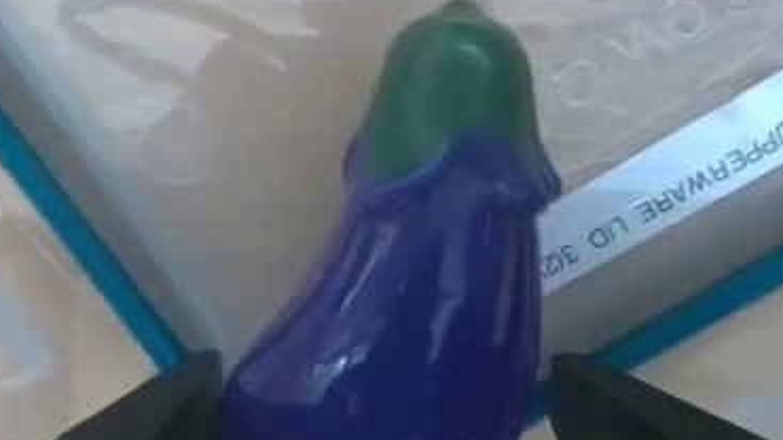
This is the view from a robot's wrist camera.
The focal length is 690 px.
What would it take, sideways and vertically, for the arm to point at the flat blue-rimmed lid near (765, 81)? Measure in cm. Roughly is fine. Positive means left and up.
-5, +5

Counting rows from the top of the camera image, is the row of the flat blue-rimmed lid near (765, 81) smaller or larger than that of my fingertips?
smaller

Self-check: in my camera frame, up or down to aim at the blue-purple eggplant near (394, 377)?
up

